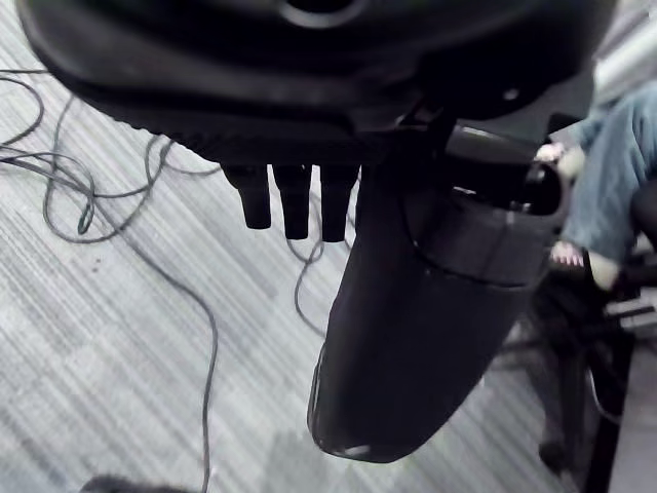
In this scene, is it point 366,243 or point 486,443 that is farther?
point 486,443

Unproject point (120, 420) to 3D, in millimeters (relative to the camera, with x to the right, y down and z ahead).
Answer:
(-364, 264, 506)

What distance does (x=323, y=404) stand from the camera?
86 millimetres

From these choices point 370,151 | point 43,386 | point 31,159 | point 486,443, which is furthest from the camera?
point 486,443

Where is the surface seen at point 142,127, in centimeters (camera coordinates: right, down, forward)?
(-3.9, -2.5, 6.0)

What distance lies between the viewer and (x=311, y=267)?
0.751 m

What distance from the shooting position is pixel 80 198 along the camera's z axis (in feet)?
1.953

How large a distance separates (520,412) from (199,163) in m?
1.035

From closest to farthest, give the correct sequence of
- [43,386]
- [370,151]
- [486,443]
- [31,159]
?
[370,151] < [43,386] < [31,159] < [486,443]

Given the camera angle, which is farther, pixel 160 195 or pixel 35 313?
pixel 160 195

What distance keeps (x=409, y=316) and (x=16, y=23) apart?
1.084m

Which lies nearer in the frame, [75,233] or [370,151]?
[370,151]

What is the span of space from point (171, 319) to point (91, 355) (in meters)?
0.128

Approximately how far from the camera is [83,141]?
0.634m

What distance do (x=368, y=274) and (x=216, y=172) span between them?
76.2 centimetres

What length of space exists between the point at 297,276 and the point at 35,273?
0.463 metres

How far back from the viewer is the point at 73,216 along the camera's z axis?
580mm

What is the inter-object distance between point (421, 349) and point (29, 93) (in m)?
0.928

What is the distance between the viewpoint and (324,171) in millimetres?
101

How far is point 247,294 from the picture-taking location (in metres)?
0.664

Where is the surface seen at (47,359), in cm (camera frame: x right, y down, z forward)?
(-47.5, 16.3, 49.5)

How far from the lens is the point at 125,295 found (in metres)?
0.572

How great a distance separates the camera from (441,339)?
0.212ft
